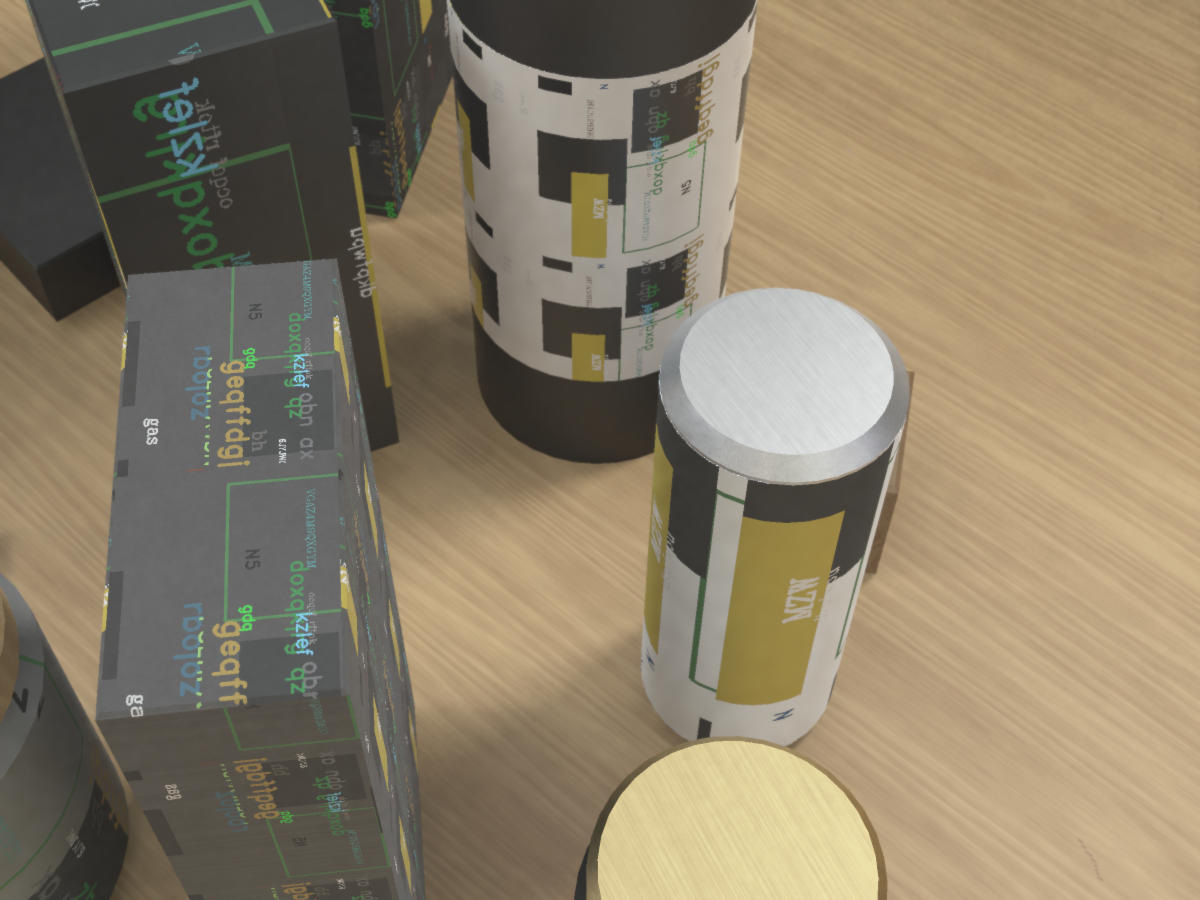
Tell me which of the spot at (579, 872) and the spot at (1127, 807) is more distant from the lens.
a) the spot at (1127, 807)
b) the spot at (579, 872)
a
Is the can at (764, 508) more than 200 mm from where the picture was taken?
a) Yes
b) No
a
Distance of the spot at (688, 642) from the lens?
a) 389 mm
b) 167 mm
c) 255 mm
a
